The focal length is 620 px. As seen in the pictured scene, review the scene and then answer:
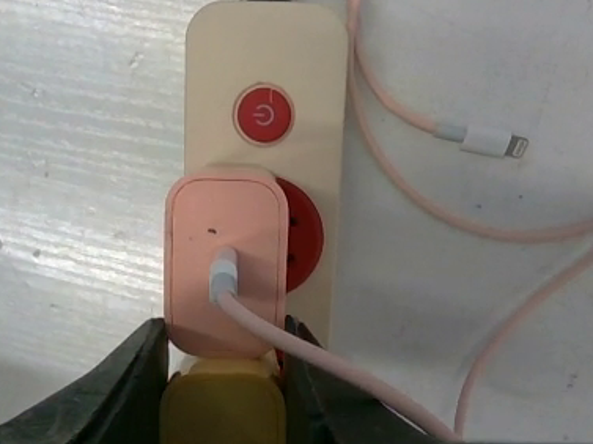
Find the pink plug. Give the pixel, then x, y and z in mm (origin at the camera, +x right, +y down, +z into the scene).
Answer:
(224, 265), at (-16, 9, 132)

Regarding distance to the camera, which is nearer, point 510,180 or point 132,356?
point 132,356

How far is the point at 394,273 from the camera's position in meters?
0.21

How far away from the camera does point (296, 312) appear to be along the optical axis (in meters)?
0.19

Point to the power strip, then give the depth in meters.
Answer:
(266, 44), 0.173 meters

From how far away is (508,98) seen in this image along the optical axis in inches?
8.09

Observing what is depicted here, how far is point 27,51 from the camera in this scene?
0.20 m

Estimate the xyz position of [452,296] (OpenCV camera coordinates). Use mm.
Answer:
(53, 26, 216)

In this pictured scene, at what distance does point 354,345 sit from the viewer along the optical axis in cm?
21.8

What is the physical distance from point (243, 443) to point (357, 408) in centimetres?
2.3

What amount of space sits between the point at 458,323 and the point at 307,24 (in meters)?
0.11

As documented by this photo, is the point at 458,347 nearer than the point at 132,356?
No

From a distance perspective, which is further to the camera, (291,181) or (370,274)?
(370,274)

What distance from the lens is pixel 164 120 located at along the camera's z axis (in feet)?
0.67

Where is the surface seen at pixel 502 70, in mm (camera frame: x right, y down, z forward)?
(65, -48, 204)

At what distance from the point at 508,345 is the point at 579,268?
35 millimetres

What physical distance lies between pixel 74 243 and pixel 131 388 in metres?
0.13

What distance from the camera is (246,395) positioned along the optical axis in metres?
0.09

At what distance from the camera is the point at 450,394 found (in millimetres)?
222
